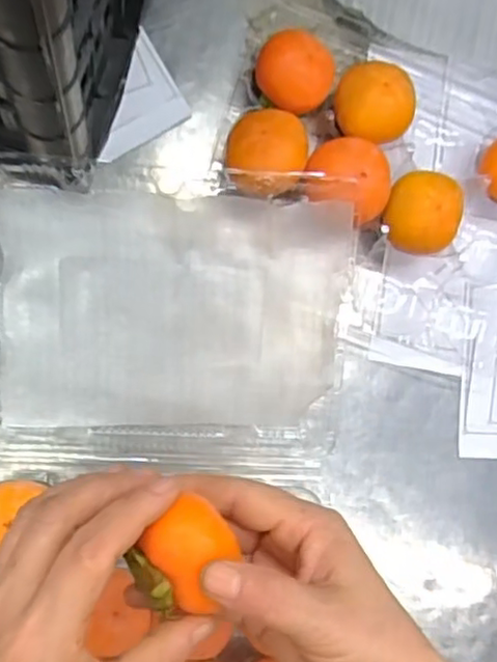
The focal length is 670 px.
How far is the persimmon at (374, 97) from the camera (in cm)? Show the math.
Edge pixels: (377, 60), (377, 145)
True size ~ 5.3 cm
Apparent size = 145 - 60 = 85 px
Depth = focal length * true size / apparent size = 670 * 5.3 / 85 = 41.8 cm
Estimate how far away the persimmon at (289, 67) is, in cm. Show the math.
Edge pixels: (297, 29), (297, 116)
True size ~ 5.5 cm
Apparent size = 116 - 29 = 87 px
Depth = focal length * true size / apparent size = 670 * 5.5 / 87 = 42.4 cm
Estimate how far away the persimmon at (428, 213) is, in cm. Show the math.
Edge pixels: (423, 170), (423, 255)
True size ~ 5.6 cm
Apparent size = 255 - 170 = 85 px
Depth = focal length * true size / apparent size = 670 * 5.6 / 85 = 44.1 cm
